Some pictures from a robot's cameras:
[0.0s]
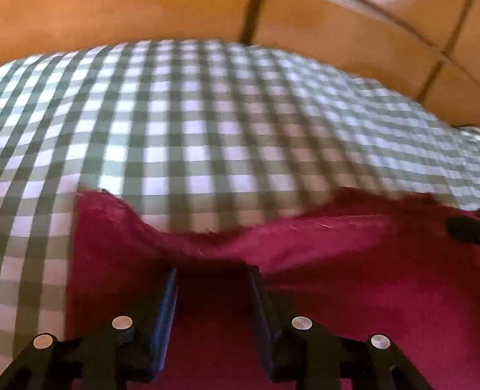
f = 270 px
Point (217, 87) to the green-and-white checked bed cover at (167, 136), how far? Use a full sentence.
The distance of point (217, 87) from the green-and-white checked bed cover at (167, 136) is about 0.084 metres.
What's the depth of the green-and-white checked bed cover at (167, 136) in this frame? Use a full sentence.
The z-distance from the camera to the green-and-white checked bed cover at (167, 136) is 0.183 metres.
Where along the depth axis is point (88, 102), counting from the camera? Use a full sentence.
The z-distance from the camera to point (88, 102) is 0.184 metres.
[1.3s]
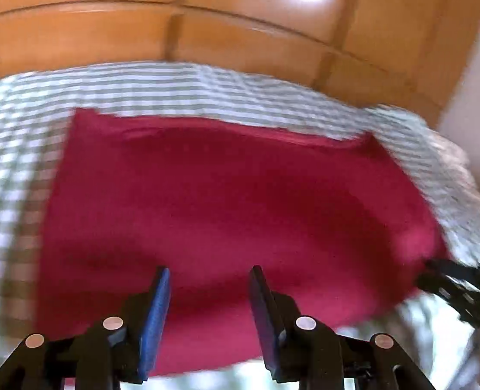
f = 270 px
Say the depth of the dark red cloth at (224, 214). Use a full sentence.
In camera coordinates, the dark red cloth at (224, 214) has a depth of 0.210 metres.
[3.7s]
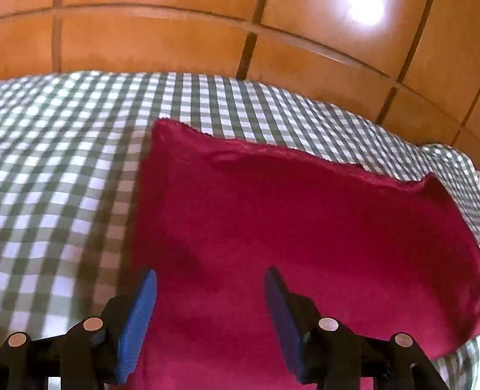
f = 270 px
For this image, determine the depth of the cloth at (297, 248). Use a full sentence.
Along the camera's viewing axis, the cloth at (297, 248) is 0.193 metres out.
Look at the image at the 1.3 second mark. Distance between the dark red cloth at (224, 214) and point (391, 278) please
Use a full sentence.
The dark red cloth at (224, 214) and point (391, 278) sit about 0.170 metres from each other.
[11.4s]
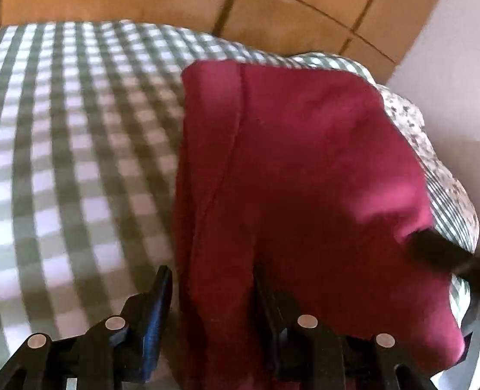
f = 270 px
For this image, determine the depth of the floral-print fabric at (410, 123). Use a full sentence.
The distance from the camera to the floral-print fabric at (410, 123) is 0.677 metres.
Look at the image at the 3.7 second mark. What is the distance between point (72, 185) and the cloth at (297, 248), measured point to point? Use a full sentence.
Point (72, 185) and the cloth at (297, 248) sit about 0.198 metres from each other.
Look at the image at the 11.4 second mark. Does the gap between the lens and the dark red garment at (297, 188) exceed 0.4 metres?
No.
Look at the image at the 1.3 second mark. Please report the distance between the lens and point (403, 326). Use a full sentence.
From where the picture was taken, point (403, 326) is about 0.193 metres away.
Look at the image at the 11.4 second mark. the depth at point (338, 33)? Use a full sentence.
Seen from the camera, point (338, 33) lies at a depth of 0.582 metres.
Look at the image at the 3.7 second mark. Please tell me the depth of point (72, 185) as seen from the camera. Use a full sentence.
The range from the camera to point (72, 185) is 0.204 metres.
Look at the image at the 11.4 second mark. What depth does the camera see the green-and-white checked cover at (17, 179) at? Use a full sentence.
The depth at the green-and-white checked cover at (17, 179) is 0.125 metres.
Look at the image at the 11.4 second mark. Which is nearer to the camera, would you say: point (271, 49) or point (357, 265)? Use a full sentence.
Of point (271, 49) and point (357, 265), nearest the camera position is point (357, 265).
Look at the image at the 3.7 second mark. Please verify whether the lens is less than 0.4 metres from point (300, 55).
No.
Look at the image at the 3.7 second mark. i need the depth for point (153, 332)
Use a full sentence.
Along the camera's viewing axis, point (153, 332) is 0.121 metres out.
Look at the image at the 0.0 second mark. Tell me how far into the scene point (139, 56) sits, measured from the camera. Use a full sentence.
The camera is separated from point (139, 56) by 0.244 metres.
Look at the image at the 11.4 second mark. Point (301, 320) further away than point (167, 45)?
No.
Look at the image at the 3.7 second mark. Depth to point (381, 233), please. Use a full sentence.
Point (381, 233) sits 0.239 metres from the camera.
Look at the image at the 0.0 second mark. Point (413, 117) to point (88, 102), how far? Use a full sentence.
In the real scene, point (413, 117) and point (88, 102) are separated by 0.425 metres, point to point.
